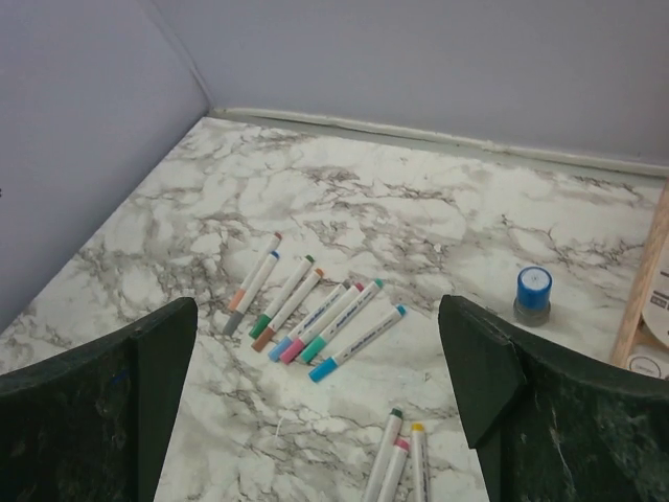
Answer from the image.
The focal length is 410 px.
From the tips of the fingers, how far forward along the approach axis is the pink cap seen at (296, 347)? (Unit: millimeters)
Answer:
129 mm
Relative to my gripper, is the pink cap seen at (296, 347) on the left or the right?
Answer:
left
